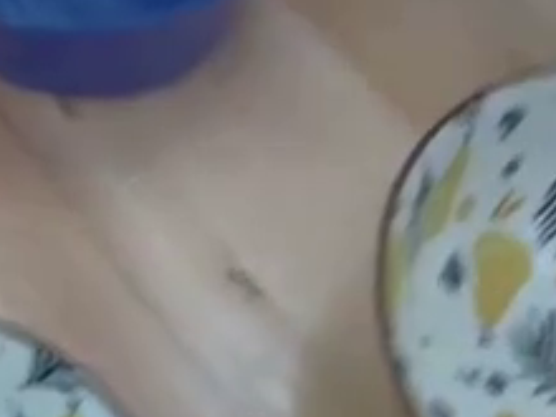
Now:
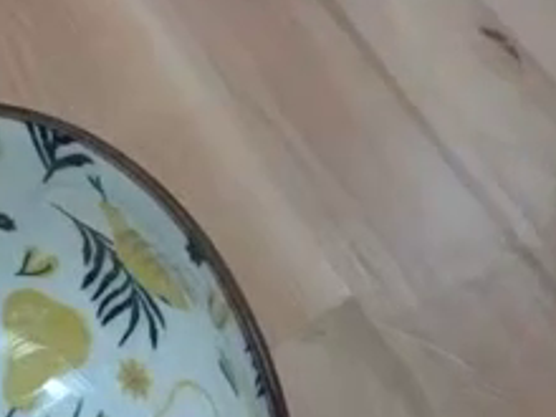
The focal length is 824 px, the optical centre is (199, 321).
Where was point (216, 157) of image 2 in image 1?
hidden
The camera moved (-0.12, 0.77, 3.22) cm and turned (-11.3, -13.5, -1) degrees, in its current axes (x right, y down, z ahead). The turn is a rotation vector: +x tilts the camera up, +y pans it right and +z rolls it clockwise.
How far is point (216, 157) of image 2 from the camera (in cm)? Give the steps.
Same point in image 1: hidden, so can't triangulate
Depth ≈ 17.9 cm
